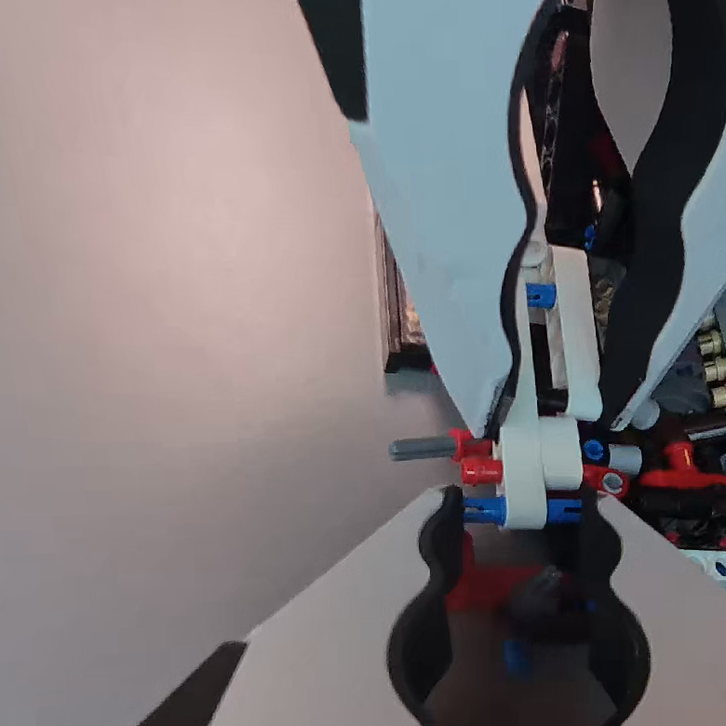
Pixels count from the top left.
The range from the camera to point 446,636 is 0.10 metres.
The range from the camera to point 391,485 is 0.18 metres.
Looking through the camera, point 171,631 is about 0.15 metres away.
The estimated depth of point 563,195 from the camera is 0.17 metres.
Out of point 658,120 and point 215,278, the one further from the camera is point 215,278.
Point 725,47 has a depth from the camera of 0.11 metres.
